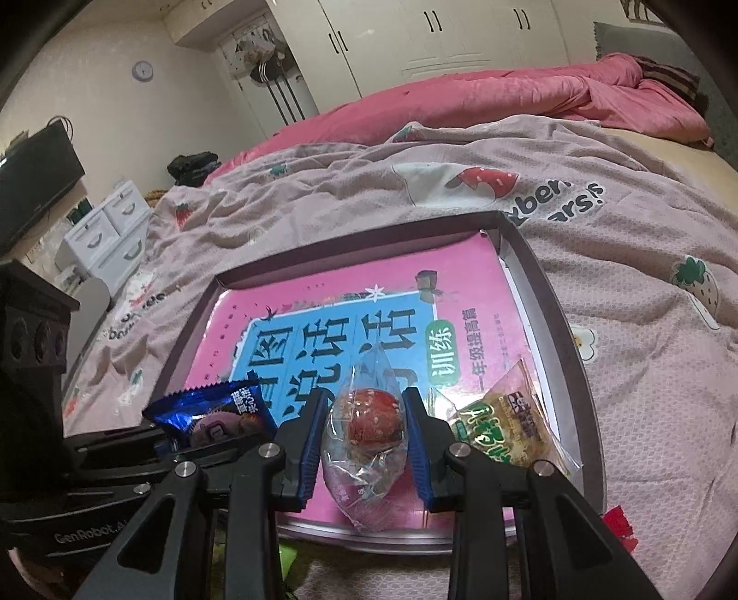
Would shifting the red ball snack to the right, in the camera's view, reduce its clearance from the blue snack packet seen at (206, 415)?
No.
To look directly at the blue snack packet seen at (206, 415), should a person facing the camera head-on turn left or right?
Right.
